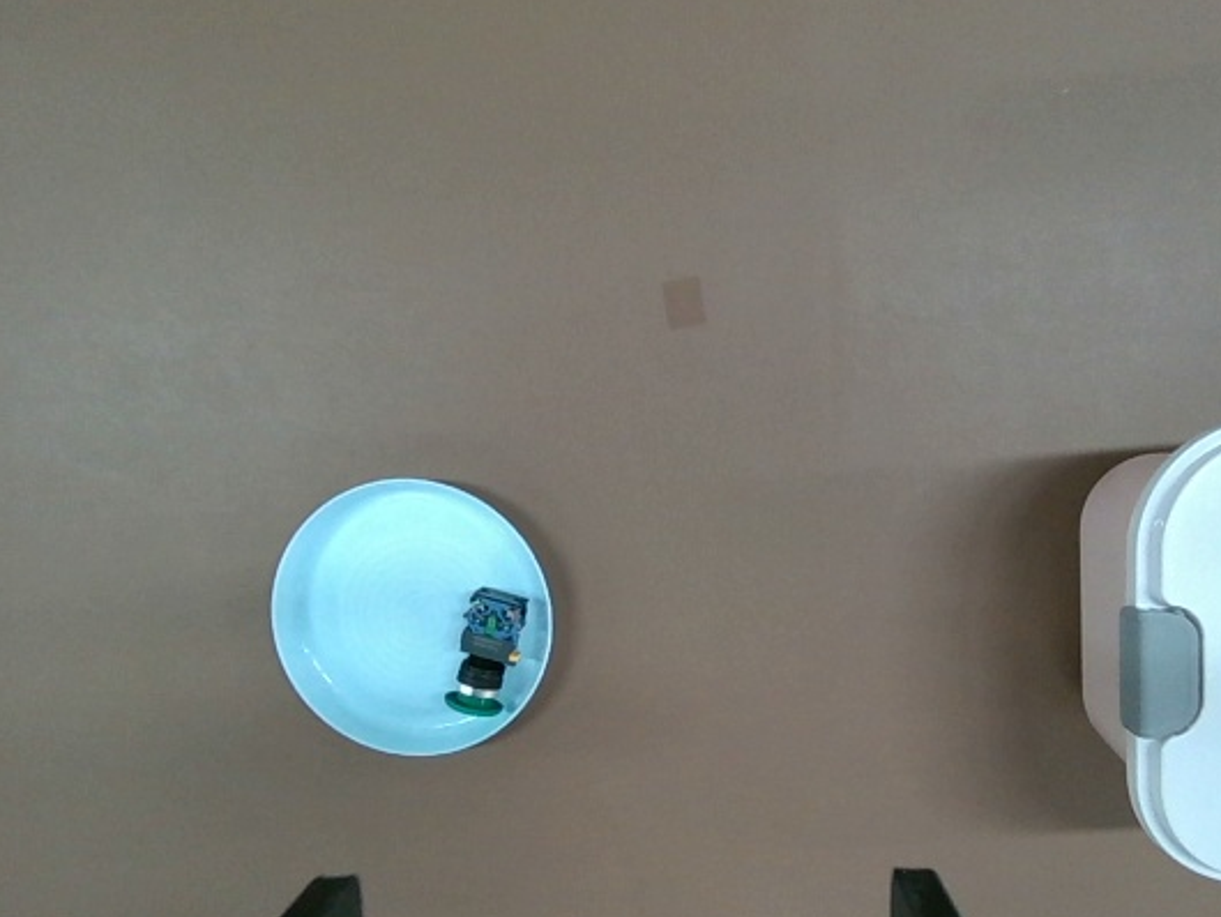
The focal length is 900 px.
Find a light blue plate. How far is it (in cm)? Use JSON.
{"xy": [383, 565], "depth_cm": 58.9}
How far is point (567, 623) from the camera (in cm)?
59.3
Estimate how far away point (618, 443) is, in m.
0.574
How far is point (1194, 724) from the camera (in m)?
0.431
